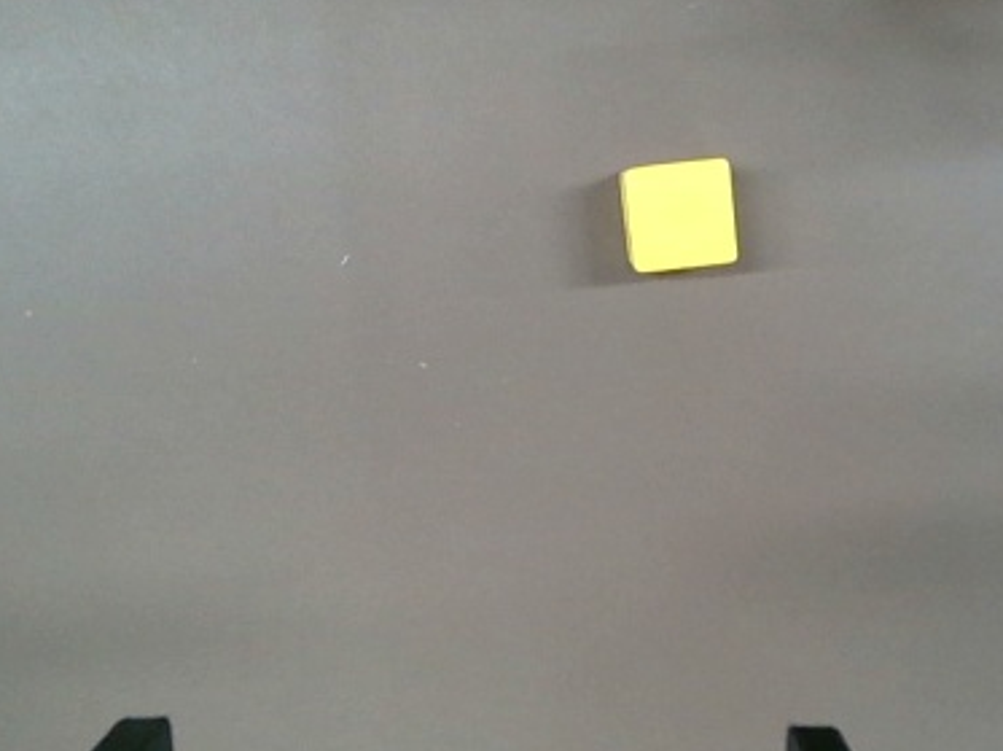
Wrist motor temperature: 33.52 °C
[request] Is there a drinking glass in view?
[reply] No, there isn't.
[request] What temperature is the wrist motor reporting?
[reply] The wrist motor is reporting 33.52 °C.
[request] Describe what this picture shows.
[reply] A yellow block sits on a plain grey-brown surface, with two dark gripper tips just visible at the bottom edge.
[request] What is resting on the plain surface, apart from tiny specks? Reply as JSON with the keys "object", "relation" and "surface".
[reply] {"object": "yellow block", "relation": "on", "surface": "grey-brown surface"}
[request] Would you mind estimating how wide the block seen at (678,216) is?
[reply] About 2.1 in
[request] I want to know how far the block seen at (678,216) is from the camera.
[reply] About 19.3 in
